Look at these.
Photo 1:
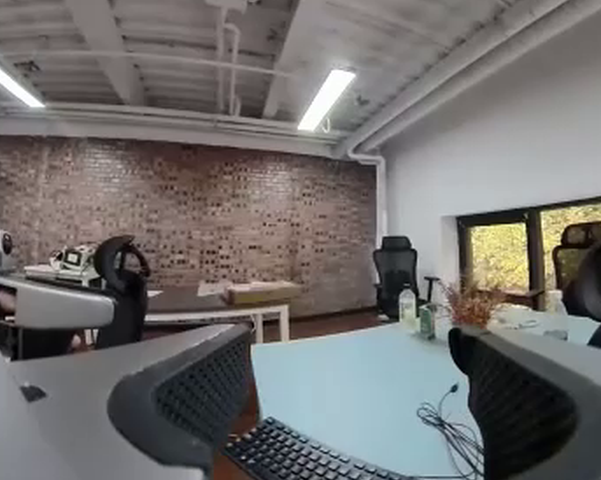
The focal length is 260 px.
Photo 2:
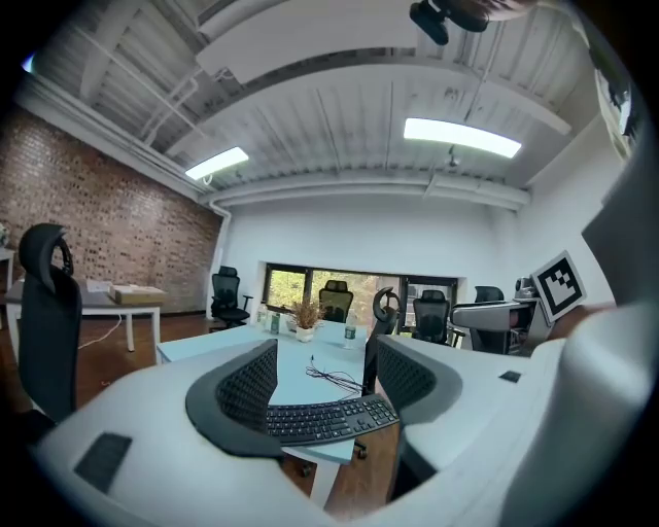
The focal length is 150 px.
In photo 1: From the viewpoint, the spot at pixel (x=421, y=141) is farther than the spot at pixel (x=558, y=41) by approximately 188 cm.
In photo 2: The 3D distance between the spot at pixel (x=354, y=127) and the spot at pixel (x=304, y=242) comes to 197 cm.
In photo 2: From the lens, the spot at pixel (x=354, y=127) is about 159 cm away.
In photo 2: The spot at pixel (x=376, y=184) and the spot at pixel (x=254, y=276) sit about 267 cm from each other.
